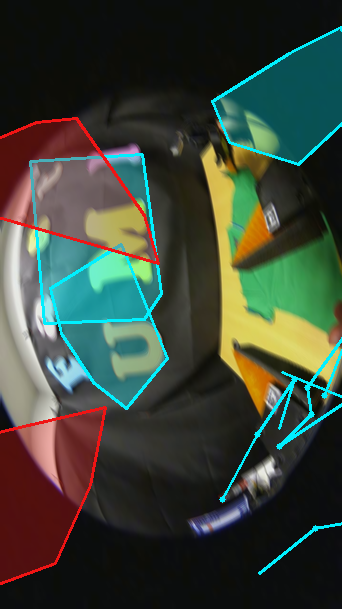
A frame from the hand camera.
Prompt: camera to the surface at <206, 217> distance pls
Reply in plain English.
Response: The distance between the lens and the surface at <206, 217> is 0.575 m.

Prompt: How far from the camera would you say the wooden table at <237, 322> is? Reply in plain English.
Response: The wooden table at <237, 322> lies at roughly 0.550 m from the camera.

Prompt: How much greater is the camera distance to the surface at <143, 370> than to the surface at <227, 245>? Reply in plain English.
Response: The range offset of the surface at <143, 370> beyond the surface at <227, 245> is 0.141 m.

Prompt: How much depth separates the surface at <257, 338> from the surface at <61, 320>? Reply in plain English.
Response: Depth-wise, the surface at <61, 320> exceeds the surface at <257, 338> by 0.111 m.

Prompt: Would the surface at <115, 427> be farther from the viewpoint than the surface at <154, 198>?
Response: Yes

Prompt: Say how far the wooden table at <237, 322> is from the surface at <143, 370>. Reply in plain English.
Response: As the crow flies, the wooden table at <237, 322> to the surface at <143, 370> is 0.527 m.

